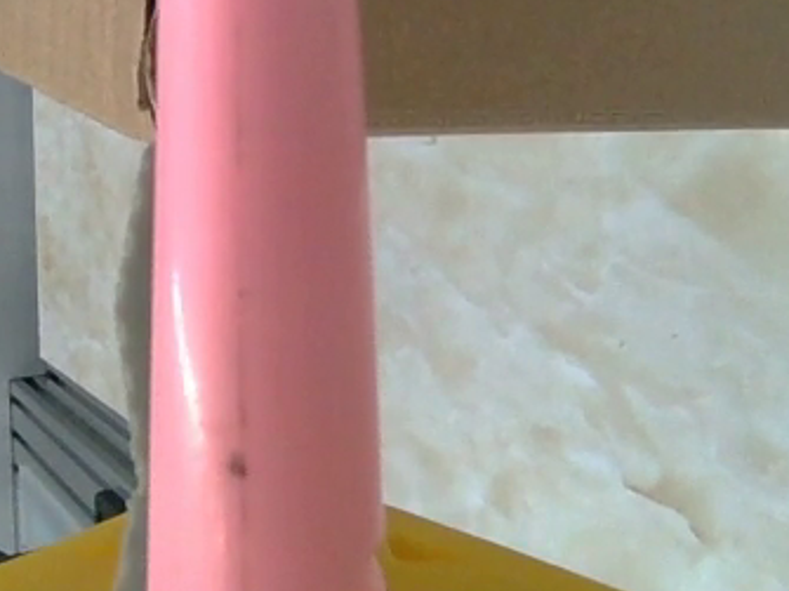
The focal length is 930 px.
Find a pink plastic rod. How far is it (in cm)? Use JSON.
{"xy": [267, 582], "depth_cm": 5.2}
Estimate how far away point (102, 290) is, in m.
0.58
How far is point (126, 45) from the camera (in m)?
0.10
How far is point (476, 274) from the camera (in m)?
0.29
